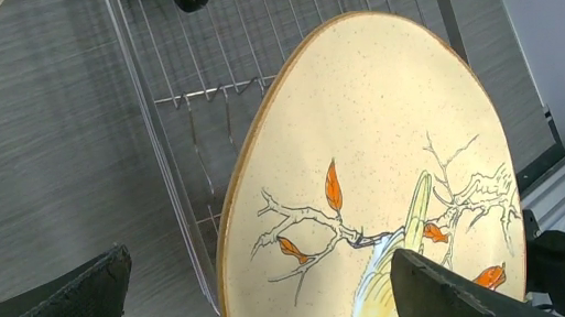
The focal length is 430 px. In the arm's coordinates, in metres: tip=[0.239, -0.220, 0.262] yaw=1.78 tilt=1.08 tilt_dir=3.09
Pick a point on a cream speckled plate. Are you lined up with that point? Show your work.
Cream speckled plate: pixel (375, 154)
Where the gripper would land, going straight down: (262, 251)
Gap right in the image ≈ 0.058 m
Gap up in the image ≈ 0.043 m
Image right, in the arm's axes = (cos(yaw), sin(yaw)) = (cos(1.78), sin(1.78)) = (-0.208, 0.978)
Image up, in the arm's axes = (-sin(yaw), cos(yaw)) = (-0.978, -0.208)
Move = gap right · image right + gap up · image up = 0.058 · (-0.208, 0.978) + 0.043 · (-0.978, -0.208) = (-0.054, 0.048) m
Target = tip + move = (0.239, -0.220) + (-0.054, 0.048) = (0.185, -0.172) m
Length of the move = √((-0.054)² + 0.048²) = 0.072 m
Lined up (within 0.02 m)? 0.072 ≥ 0.02, so no
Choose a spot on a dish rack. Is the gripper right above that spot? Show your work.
Dish rack: pixel (203, 66)
Where the gripper would land, going straight down: (262, 251)
Gap right in the image ≈ 0.049 m, ignoring height (the point only appears left of the landing spot because of the viewpoint)
Gap up in the image ≈ 0.179 m
Image right, in the arm's axes = (cos(yaw), sin(yaw)) = (cos(1.78), sin(1.78)) = (-0.208, 0.978)
Image up, in the arm's axes = (-sin(yaw), cos(yaw)) = (-0.978, -0.208)
Move = gap right · image right + gap up · image up = 0.049 · (-0.208, 0.978) + 0.179 · (-0.978, -0.208) = (-0.185, 0.011) m
Target = tip + move = (0.239, -0.220) + (-0.185, 0.011) = (0.054, -0.209) m
Length of the move = √((-0.185)² + 0.011²) = 0.185 m
Lined up (within 0.02 m)? 0.185 ≥ 0.02, so no
